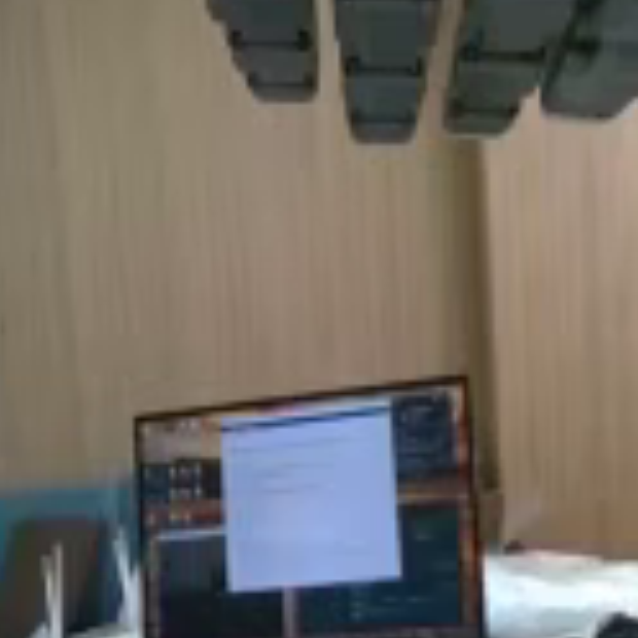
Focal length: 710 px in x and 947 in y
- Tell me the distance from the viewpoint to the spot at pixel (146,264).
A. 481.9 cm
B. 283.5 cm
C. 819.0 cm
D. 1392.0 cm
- B.
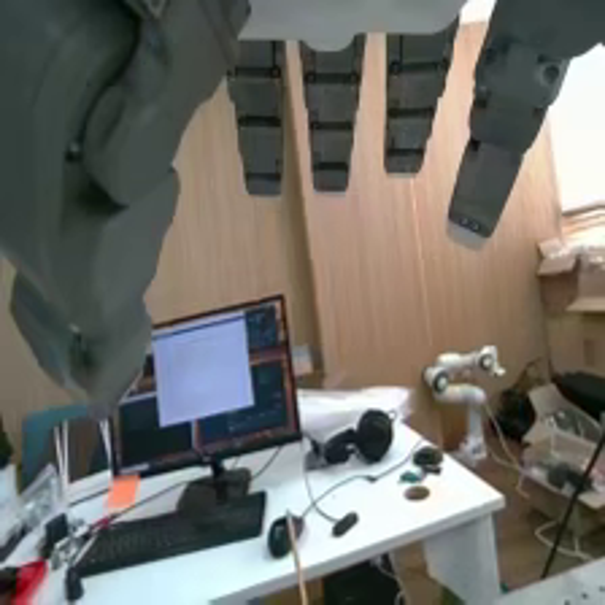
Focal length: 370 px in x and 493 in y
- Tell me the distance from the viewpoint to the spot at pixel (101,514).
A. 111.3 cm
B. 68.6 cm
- A.
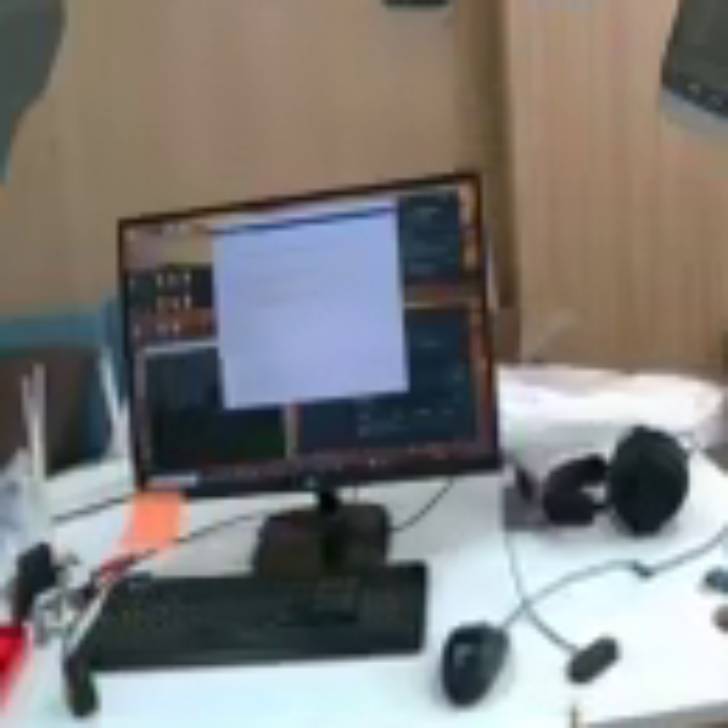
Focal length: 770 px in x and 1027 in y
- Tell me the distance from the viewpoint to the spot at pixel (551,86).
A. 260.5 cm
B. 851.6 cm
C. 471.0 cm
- A.
